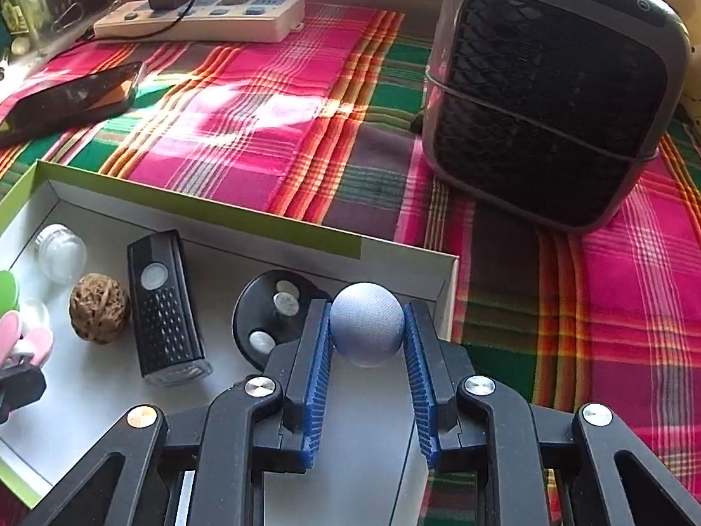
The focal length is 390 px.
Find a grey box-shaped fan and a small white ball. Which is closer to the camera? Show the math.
Grey box-shaped fan: pixel (558, 67), depth ≈ 13.8 cm
Small white ball: pixel (368, 319), depth ≈ 10.9 cm
Depths: 10.9 < 13.8
Closer to the camera: small white ball
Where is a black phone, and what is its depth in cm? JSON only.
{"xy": [100, 96], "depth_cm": 25.9}
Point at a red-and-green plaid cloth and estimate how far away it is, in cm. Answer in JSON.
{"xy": [646, 316], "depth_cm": 16.6}
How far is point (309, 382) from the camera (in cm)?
8.1
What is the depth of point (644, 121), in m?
0.129
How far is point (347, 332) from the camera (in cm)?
10.9
